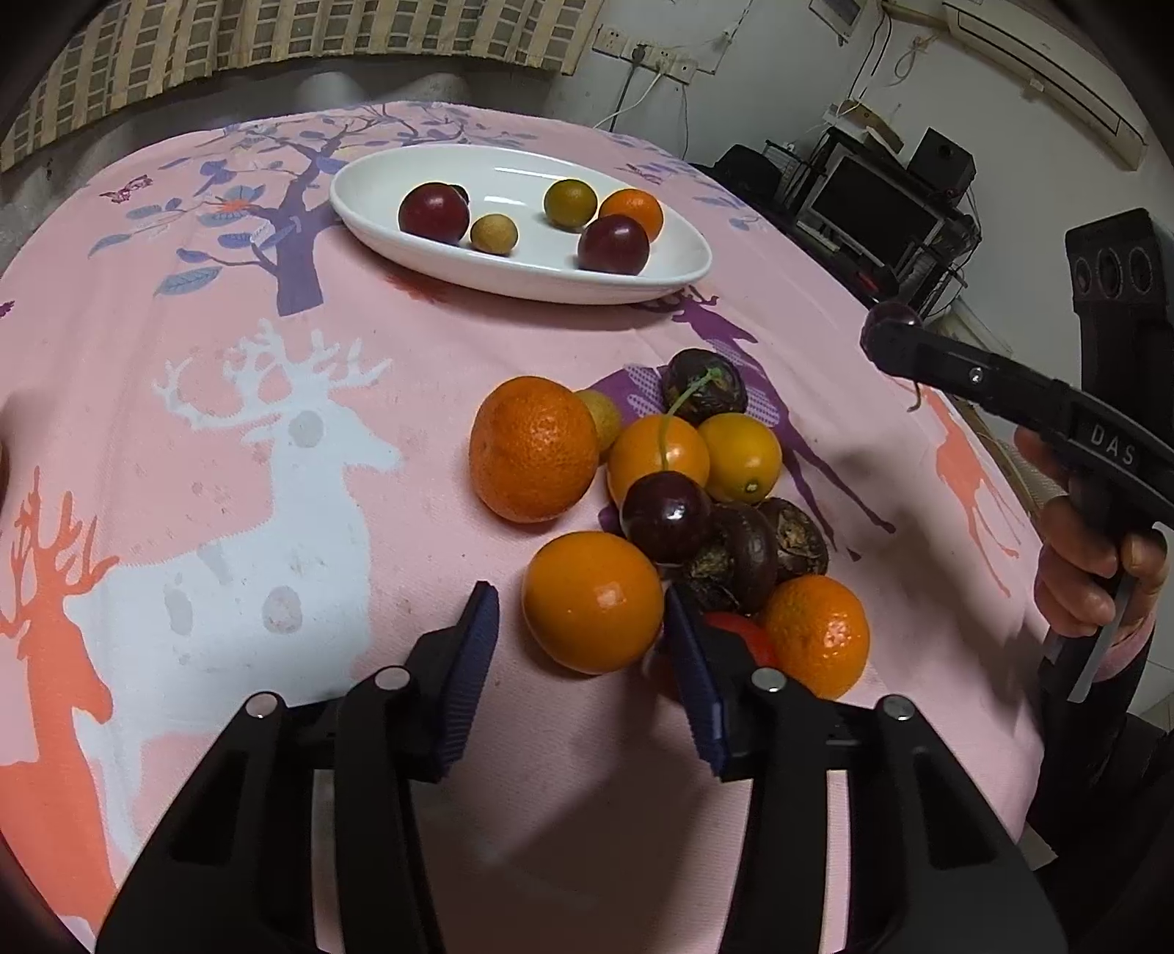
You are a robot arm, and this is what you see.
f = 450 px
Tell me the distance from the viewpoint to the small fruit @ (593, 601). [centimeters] 10.3 cm.
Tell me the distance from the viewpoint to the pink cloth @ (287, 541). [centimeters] 11.4 cm.
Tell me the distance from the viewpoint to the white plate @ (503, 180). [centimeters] 30.6 cm.
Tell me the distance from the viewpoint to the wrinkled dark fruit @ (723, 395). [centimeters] 19.3 cm.
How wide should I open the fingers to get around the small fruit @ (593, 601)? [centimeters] 3.5 cm.
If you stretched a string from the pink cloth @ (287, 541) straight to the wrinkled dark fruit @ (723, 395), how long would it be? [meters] 0.180 m.
